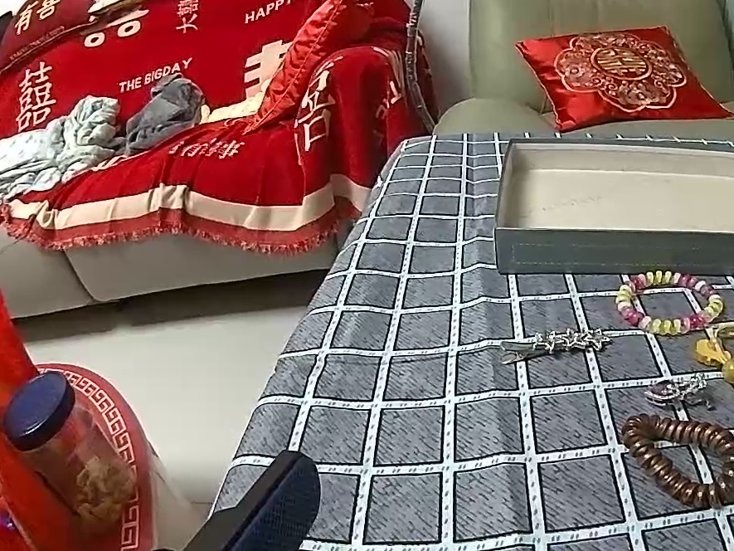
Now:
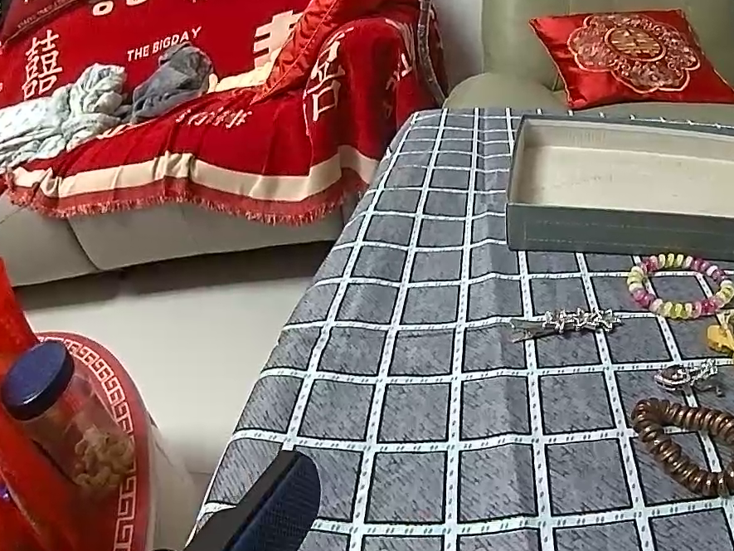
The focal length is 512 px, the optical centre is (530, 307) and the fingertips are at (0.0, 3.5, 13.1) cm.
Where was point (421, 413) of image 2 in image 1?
[416, 437]
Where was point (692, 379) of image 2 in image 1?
[682, 394]
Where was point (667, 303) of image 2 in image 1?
[655, 320]
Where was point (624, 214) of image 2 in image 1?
[612, 234]
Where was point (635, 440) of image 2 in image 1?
[627, 456]
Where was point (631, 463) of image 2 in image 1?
[623, 478]
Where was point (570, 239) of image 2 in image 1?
[558, 261]
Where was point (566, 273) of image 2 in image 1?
[555, 294]
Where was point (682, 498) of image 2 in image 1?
[675, 510]
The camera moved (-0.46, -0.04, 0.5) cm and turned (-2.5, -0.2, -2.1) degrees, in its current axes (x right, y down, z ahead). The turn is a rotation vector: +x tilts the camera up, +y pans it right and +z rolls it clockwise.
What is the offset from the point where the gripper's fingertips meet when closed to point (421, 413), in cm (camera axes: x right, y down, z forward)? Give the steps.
Match in image 1: (416, 437)
Lens distortion: small
Corrected for the turn = (416, 437) rotated by (2.5, 0.2, 2.1) degrees = (415, 409)
Shift in x = 415 − 421 = -6 px, too small to triangulate
Depth by eye ≈ 23.9 cm
Right of the camera ≈ -5.2 cm
Down from the camera ≈ 5.1 cm
Offset = (right, down, depth) − fingertips = (-5.2, 5.1, 23.9) − (0.0, 3.5, 13.1) = (-5.2, 1.6, 10.8) cm
Is that point where the fingertips would close? no
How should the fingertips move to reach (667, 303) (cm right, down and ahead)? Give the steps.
Match in image 1: (655, 320)
Lens distortion: small
Corrected for the turn = (655, 320) rotated by (2.5, 0.2, 2.1) degrees = (657, 302)
Shift in x = 657 − 667 = -10 px
Pixels from centre = 657 − 530 = 127 px
Depth = (focal length × move right − pixels from centre × move ahead) ÷ shift = (512 × (-0.46) − 127 × 0.5) ÷ (-10) = (-235.52 − 63.5) ÷ (-10) = -299.02 ÷ (-10) = 29.9 cm
Right of the camera ≈ 8.2 cm
Down from the camera ≈ -0.3 cm
Offset = (right, down, depth) − fingertips = (8.2, -0.3, 29.9) − (0.0, 3.5, 13.1) = (8.2, -3.8, 16.8) cm
Is that point where the fingertips would close? no
